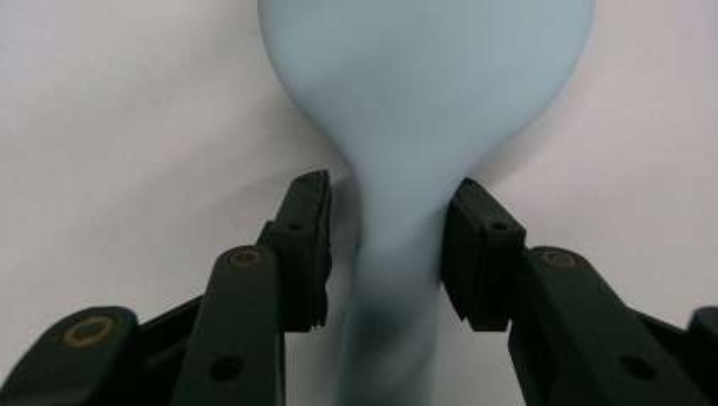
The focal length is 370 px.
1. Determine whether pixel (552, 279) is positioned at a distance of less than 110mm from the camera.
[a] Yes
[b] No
a
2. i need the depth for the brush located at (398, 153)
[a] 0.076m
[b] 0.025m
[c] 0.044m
a
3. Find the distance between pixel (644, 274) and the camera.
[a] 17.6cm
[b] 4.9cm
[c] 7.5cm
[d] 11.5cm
d
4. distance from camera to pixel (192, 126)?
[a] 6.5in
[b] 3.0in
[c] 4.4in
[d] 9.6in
c
